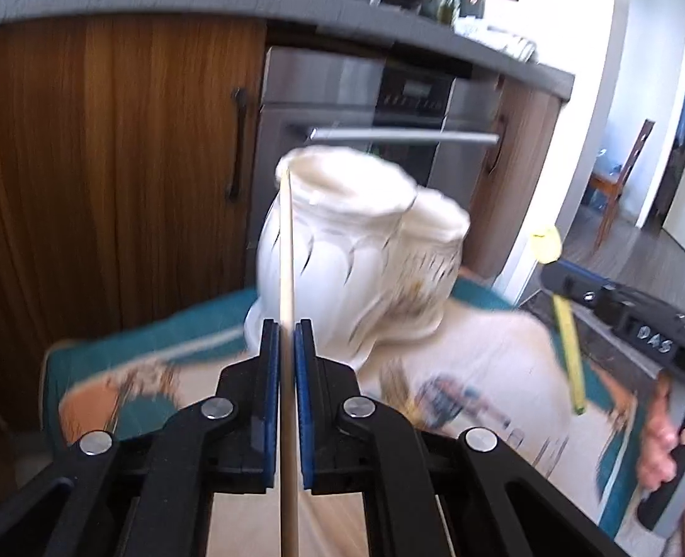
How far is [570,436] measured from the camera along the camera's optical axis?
281 mm

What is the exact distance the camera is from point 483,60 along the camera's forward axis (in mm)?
622

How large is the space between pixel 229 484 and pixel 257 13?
43.9cm

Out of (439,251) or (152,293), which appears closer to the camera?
(439,251)

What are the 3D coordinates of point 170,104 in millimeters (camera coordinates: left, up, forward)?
(190, 196, 375)

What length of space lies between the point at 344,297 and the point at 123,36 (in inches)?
13.63

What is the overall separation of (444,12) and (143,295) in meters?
1.133

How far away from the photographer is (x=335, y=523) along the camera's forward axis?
0.202 meters

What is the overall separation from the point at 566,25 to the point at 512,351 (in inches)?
44.35

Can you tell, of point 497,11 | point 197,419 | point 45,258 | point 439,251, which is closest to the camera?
point 197,419

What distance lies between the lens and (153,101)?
360 mm

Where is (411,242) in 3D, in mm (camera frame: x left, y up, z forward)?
(-49, 25, 273)

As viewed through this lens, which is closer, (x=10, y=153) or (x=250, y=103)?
(x=10, y=153)

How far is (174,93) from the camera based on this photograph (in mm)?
370

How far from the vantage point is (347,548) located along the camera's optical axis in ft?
0.621

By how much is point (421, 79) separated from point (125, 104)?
47.7 cm

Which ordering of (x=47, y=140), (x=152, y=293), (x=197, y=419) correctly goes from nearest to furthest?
(x=197, y=419) < (x=47, y=140) < (x=152, y=293)

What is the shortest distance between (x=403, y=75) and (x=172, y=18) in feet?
1.249

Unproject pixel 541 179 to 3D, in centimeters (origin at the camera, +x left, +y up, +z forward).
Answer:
(-67.6, 30.6, 114.9)

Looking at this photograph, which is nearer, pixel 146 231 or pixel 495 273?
pixel 146 231

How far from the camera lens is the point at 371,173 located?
25.3 cm

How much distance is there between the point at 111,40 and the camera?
0.944 feet

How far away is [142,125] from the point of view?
1.205ft
